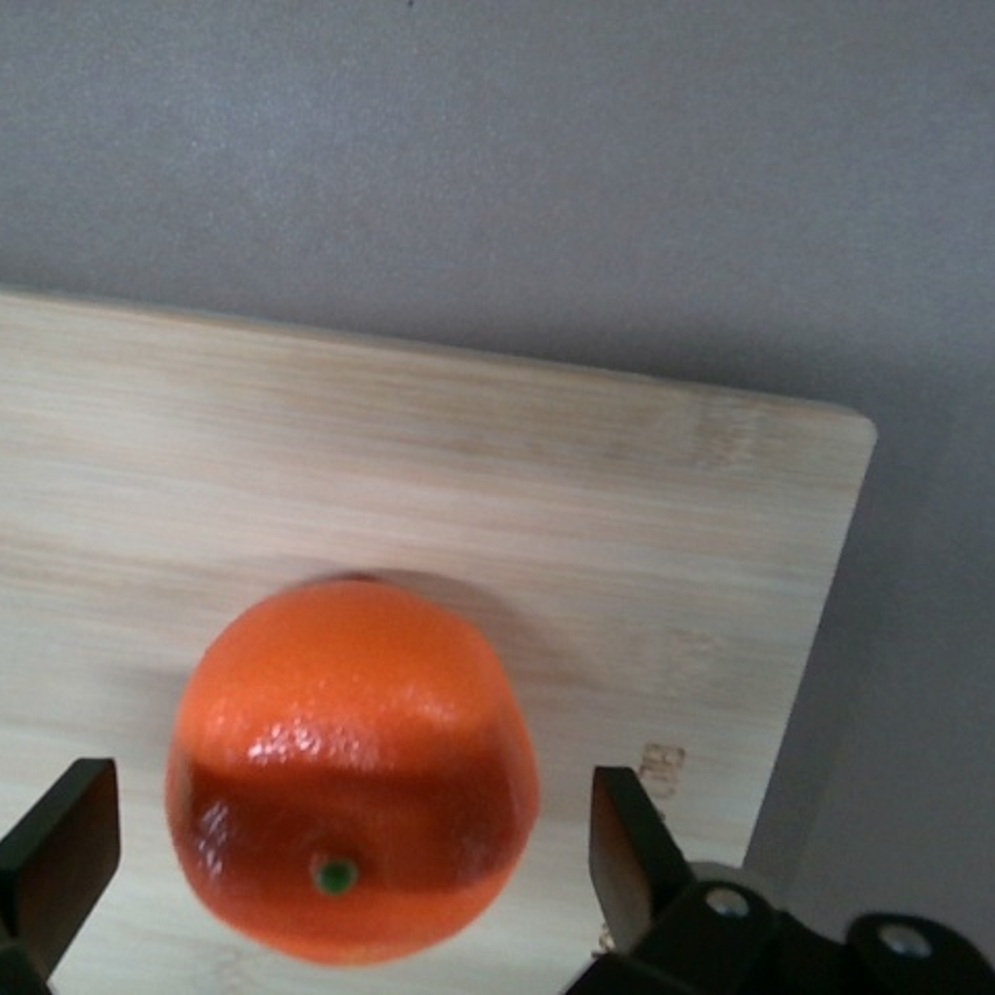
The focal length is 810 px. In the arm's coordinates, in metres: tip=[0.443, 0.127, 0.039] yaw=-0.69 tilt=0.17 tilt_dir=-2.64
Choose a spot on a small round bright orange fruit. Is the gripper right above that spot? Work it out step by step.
Small round bright orange fruit: at (351, 778)
Where the gripper would land: (356, 810)
Error right in the picture ≈ 0.002 m
Error up in the picture ≈ 0.018 m
Picture right, in the arm's axes = (cos(yaw), sin(yaw)) = (cos(-0.69), sin(-0.69)) = (0.771, -0.637)
Picture up, in the arm's axes = (-sin(yaw), cos(yaw)) = (0.637, 0.771)
Move = error right × picture right + error up × picture up = 0.002 × (0.771, -0.637) + 0.018 × (0.637, 0.771) = (0.013, 0.013) m
New position = tip + move = (0.443, 0.127) + (0.013, 0.013) = (0.456, 0.140) m
Length of the move = √(0.013² + 0.013²) = 0.018 m
Lined up (within 0.02 m)? 0.018 < 0.02, so yes
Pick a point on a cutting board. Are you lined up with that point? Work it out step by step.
Cutting board: at (15, 498)
Where the gripper would land: (356, 810)
Error right in the picture ≈ -0.081 m
Error up in the picture ≈ 0.059 m
Picture right, in the arm's axes = (cos(yaw), sin(yaw)) = (cos(-0.69), sin(-0.69)) = (0.771, -0.637)
Picture up, in the arm's axes = (-sin(yaw), cos(yaw)) = (0.637, 0.771)
Move = error right × picture right + error up × picture up = -0.081 × (0.771, -0.637) + 0.059 × (0.637, 0.771) = (-0.025, 0.097) m
New position = tip + move = (0.443, 0.127) + (-0.025, 0.097) = (0.418, 0.224) m
Length of the move = √((-0.025)² + 0.097²) = 0.100 m
Lined up (within 0.02 m)? 0.100 ≥ 0.02, so no
